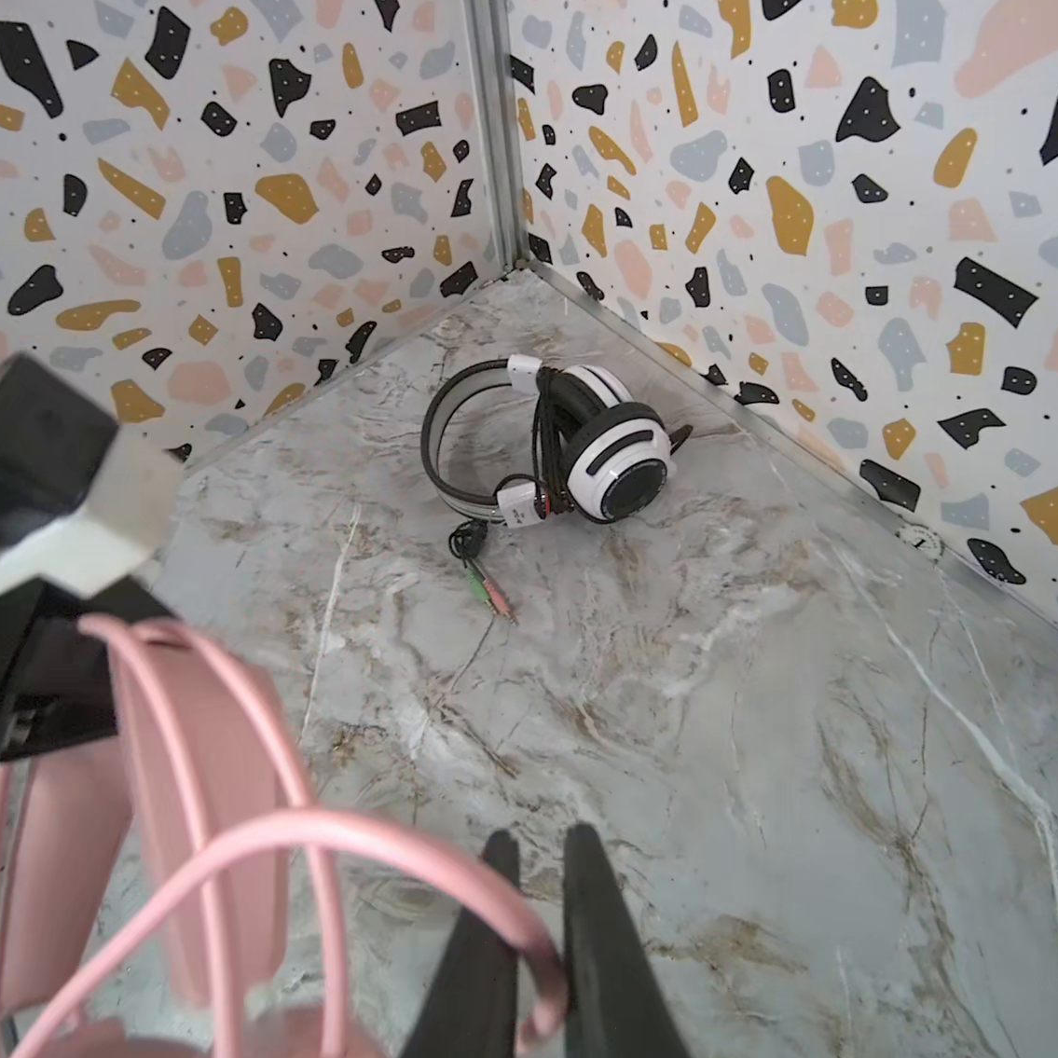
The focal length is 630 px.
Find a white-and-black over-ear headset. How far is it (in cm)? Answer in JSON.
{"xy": [602, 446], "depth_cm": 50.4}
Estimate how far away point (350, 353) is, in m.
0.780
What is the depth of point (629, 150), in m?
0.605
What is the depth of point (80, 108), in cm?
49.3
